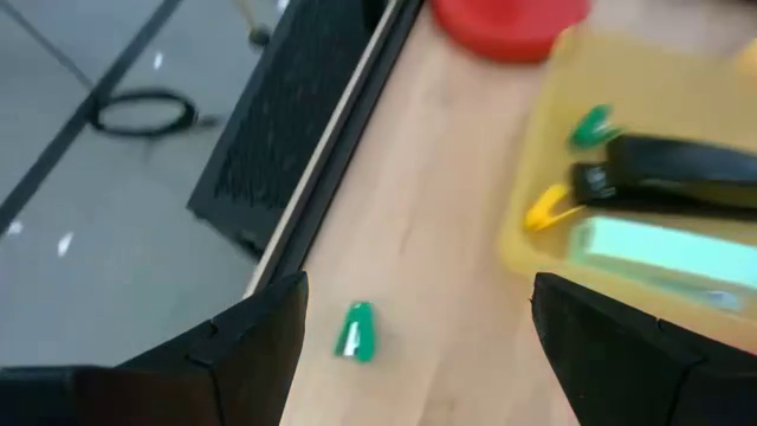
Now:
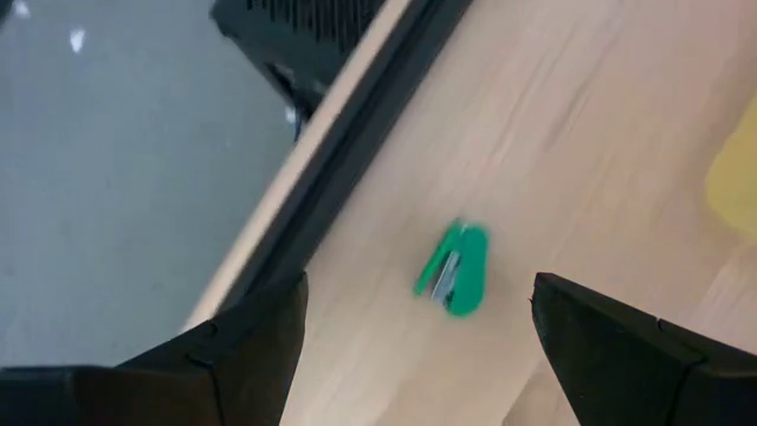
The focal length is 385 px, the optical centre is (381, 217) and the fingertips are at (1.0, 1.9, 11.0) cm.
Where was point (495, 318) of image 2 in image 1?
[388, 364]
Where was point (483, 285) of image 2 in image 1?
[375, 341]
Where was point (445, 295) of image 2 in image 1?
[351, 349]
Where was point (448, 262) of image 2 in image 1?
[352, 328]
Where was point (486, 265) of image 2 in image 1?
[375, 327]
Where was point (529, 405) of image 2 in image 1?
[431, 421]
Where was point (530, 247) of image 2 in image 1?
[402, 313]
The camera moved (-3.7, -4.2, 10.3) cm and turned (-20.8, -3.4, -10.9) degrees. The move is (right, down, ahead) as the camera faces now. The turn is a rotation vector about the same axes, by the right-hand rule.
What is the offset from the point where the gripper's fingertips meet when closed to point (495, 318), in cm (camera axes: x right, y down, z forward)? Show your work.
In image 1: (388, 364)
Lens distortion: small
With the camera's turn undone = (388, 364) rotated by (20.8, 3.4, 10.9) degrees = (396, 219)
Parallax in x = 396 − 495 = -99 px
Pixels from centre = 396 − 381 = 15 px
Depth = (focal length × move right − pixels from centre × move ahead) / parallax = (385 × (-3.7) − 15 × 10.3) / (-99) = (-1424.5 − 154.5) / (-99) = -1579 / (-99) = 15.9 cm
Right of the camera = (x − centre x) × depth / focal length = (495 − 381) × 15.9 / 385 = 4.7 cm
Down from the camera = (y − centre y) × depth / focal length = (318 − 217) × 15.9 / 385 = 4.2 cm
Offset = (right, down, depth) − fingertips = (4.7, 4.2, 15.9) − (1.0, 1.9, 11.0) = (3.7, 2.3, 4.9) cm
Would closing now pinch that exact spot? no
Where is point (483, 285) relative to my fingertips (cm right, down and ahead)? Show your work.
In image 1: (375, 341)
Lens distortion: small
With the camera's turn undone = (375, 341) rotated by (20.8, 3.4, 10.9) degrees = (388, 197)
Parallax in x = 388 − 483 = -95 px
Pixels from centre = 388 − 381 = 7 px
Depth = (focal length × move right − pixels from centre × move ahead) / parallax = (385 × (-3.7) − 7 × 10.3) / (-95) = (-1424.5 − 72.1) / (-95) = -1496.6 / (-95) = 15.8 cm
Right of the camera = (x − centre x) × depth / focal length = (483 − 381) × 15.8 / 385 = 4.2 cm
Down from the camera = (y − centre y) × depth / focal length = (285 − 217) × 15.8 / 385 = 2.8 cm
Offset = (right, down, depth) − fingertips = (4.2, 2.8, 15.8) − (1.0, 1.9, 11.0) = (3.2, 0.9, 4.8) cm
Would closing now pinch that exact spot? no
